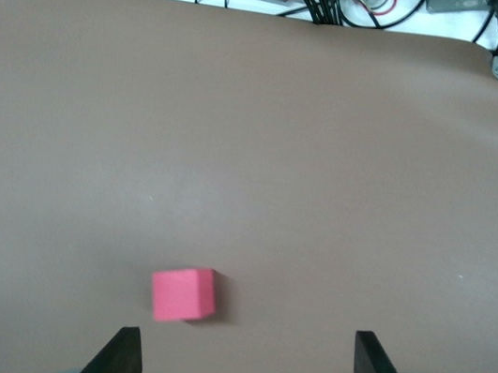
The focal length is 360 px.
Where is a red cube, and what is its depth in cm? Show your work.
Location: (184, 294)
Opposite edges: (152, 295), (215, 293)
Apparent size = √((215 − 152)² + (295 − 293)²) = 63 px
Actual size ≈ 8.1 cm
Depth = focal length × actual size ÷ apparent size = 360 × 8.1 ÷ 63 = 46.3 cm
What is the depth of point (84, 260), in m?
0.537
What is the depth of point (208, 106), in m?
0.538
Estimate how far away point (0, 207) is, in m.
0.576
